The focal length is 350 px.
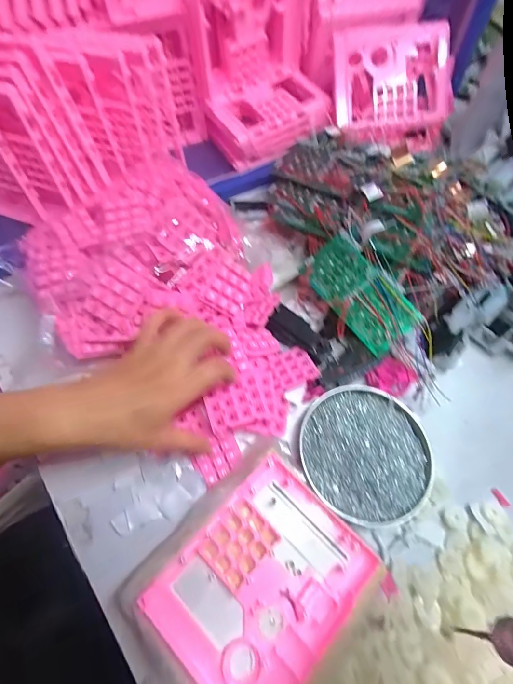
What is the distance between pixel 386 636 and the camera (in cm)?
30.5

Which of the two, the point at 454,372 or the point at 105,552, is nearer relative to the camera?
the point at 105,552

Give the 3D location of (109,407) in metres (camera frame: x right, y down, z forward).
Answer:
(-0.119, 0.053, 0.283)

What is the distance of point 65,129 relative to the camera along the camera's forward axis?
16.13 inches

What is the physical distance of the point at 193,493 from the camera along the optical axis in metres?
0.354

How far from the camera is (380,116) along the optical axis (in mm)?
533

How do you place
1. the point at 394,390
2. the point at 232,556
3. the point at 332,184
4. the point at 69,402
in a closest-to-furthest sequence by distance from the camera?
the point at 69,402, the point at 232,556, the point at 394,390, the point at 332,184

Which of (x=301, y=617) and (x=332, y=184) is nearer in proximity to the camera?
(x=301, y=617)

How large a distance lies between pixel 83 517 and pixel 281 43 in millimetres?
662

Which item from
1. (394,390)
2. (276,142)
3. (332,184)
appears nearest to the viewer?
(394,390)

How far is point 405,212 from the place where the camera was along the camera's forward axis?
0.410m

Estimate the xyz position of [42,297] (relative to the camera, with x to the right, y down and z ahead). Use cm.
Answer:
(-22.2, -4.6, 36.4)

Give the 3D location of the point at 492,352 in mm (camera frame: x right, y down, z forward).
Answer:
(297, 14, 441)

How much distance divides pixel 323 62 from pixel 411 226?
0.345 meters

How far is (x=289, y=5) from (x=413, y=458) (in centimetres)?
59.6

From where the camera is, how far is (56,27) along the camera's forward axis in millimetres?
408

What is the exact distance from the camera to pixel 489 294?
0.409m

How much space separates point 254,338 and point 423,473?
22.7cm

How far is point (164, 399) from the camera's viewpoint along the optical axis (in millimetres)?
293

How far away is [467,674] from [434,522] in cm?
11.3

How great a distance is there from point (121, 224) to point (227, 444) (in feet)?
0.848

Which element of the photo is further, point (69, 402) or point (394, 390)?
point (394, 390)

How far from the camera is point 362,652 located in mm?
303
